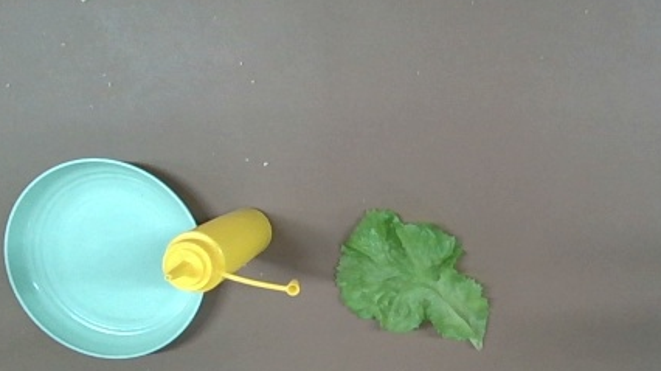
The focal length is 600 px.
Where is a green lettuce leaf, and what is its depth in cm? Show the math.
Position in the image: (401, 281)
Edges: (340, 260), (482, 290)
Size in the image = sqrt((482 - 340)^2 + (290 - 260)^2) = 145 px
Physical size ≈ 14.0 cm
Depth = focal length * physical size / size in the image = 600 * 14.0 / 145 = 57.9 cm
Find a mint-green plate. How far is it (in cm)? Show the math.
Position in the image: (90, 227)
Edges: (92, 158), (110, 357)
Size in the image = sqrt((110 - 92)^2 + (357 - 158)^2) = 200 px
Physical size ≈ 19.8 cm
Depth = focal length * physical size / size in the image = 600 * 19.8 / 200 = 59.4 cm
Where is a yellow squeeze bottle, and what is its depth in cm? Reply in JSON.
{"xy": [205, 255], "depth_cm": 44.2}
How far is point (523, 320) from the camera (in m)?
0.593
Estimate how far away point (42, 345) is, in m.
0.621
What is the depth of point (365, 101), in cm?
55.9
